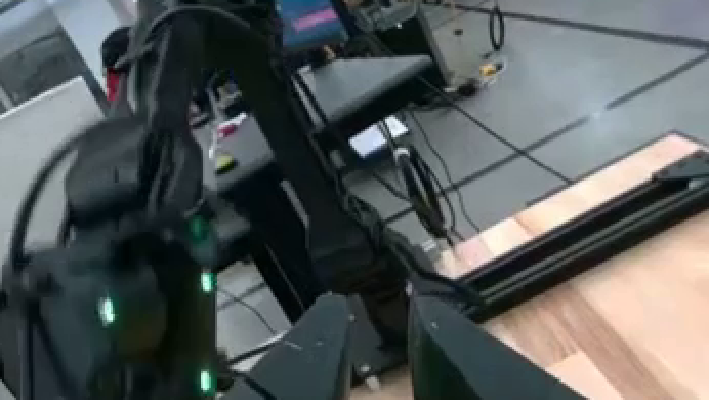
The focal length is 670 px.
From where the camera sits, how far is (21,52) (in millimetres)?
4696

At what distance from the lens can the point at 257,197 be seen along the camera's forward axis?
3.832 ft

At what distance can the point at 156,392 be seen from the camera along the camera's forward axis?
0.341 m

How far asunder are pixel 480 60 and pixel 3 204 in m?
4.418

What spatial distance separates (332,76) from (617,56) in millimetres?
2676

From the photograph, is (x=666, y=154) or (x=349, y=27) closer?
(x=666, y=154)

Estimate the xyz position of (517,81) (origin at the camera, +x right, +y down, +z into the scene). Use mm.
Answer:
(967, -711, 4055)

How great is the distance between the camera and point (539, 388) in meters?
0.073

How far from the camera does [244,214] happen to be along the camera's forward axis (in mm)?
1166

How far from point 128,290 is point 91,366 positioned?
4.0 cm

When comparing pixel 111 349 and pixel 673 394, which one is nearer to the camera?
pixel 111 349

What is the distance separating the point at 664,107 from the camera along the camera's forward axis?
2906 mm

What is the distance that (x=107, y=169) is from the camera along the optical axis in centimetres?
37.5

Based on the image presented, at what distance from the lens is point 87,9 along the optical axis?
4.850 meters

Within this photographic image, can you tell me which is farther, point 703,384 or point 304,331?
point 703,384

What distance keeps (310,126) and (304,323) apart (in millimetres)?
527

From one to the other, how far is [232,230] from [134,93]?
74.4 cm

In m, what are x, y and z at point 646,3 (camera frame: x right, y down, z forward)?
(1.796, -1.215, 4.218)

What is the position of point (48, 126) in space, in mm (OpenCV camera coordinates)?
(-214, -51, 450)

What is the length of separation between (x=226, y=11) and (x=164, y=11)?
58 millimetres

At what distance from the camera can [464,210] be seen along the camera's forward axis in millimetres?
2934

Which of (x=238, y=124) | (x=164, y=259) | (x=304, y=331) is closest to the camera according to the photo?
(x=304, y=331)

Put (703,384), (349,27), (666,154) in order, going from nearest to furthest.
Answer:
1. (703,384)
2. (666,154)
3. (349,27)
